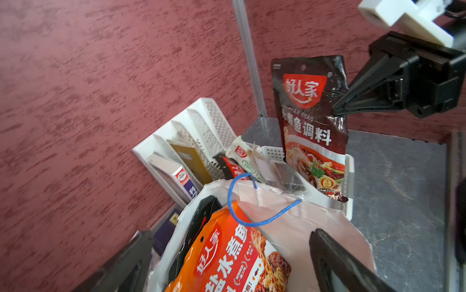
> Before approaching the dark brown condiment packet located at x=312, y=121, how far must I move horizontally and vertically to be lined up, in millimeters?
131 millimeters right and 1 millimeter up
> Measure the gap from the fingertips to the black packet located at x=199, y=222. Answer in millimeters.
about 224 millimeters
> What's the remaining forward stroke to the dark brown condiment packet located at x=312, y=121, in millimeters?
about 188 millimeters
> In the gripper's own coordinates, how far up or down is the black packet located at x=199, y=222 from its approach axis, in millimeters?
163 millimeters down
